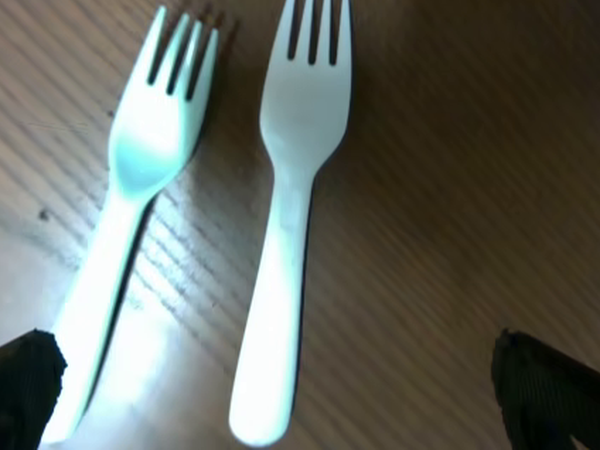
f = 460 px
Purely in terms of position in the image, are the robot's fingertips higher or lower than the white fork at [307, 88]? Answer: In the image, the robot's fingertips appear lower than the white fork at [307, 88].
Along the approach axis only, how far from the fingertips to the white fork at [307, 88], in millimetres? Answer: The approach-axis offset between the TCP and the white fork at [307, 88] is 66 millimetres.
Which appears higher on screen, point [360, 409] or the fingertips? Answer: In the image, the fingertips appear higher than point [360, 409].
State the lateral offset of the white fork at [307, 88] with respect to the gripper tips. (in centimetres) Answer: The side-to-side move that centers the gripper on the white fork at [307, 88] is 1.1 centimetres to the right.
